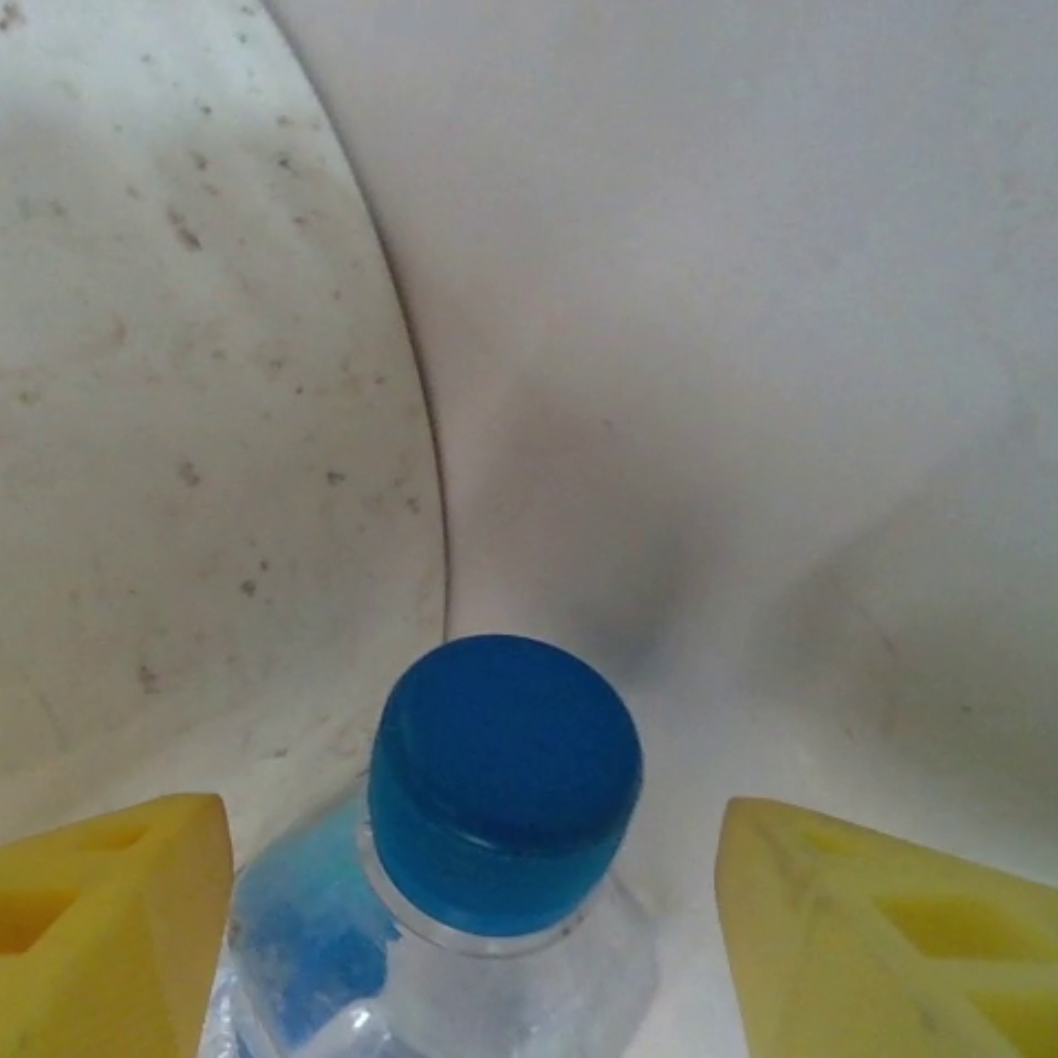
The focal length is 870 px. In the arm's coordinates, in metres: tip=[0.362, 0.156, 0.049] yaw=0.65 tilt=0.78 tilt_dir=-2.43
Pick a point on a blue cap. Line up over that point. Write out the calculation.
Blue cap: at (508, 754)
Spot straight below the gripper: (475, 838)
Gap right in the image ~ 0.001 m
Gap up in the image ~ 0.011 m
Image right, in the arm's axes = (cos(yaw), sin(yaw)) = (cos(0.65), sin(0.65)) = (0.796, 0.605)
Image up, in the arm's axes = (-sin(yaw), cos(yaw)) = (-0.605, 0.796)
Move = gap right * image right + gap up * image up = 0.001 * (0.796, 0.605) + 0.011 * (-0.605, 0.796) = (-0.006, 0.009) m
Goal = tip + move = (0.362, 0.156) + (-0.006, 0.009) = (0.356, 0.165) m
Length of the move = sqrt((-0.006)**2 + 0.009**2) = 0.011 m
Lined up to begin with (within 0.02 m)? 0.011 < 0.02, so yes
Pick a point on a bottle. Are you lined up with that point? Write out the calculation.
Bottle: at (446, 915)
Spot straight below the gripper: (475, 838)
Gap right in the image ~ 0.001 m
Gap up in the image ~ -0.007 m
Image right, in the arm's axes = (cos(yaw), sin(yaw)) = (cos(0.65), sin(0.65)) = (0.796, 0.605)
Image up, in the arm's axes = (-sin(yaw), cos(yaw)) = (-0.605, 0.796)
Move = gap right * image right + gap up * image up = 0.001 * (0.796, 0.605) + (-0.007) * (-0.605, 0.796) = (0.005, -0.005) m
Goal = tip + move = (0.362, 0.156) + (0.005, -0.005) = (0.367, 0.151) m
Length of the move = sqrt(0.005**2 + (-0.005)**2) = 0.007 m
Lined up (within 0.02 m)? 0.007 < 0.02, so yes
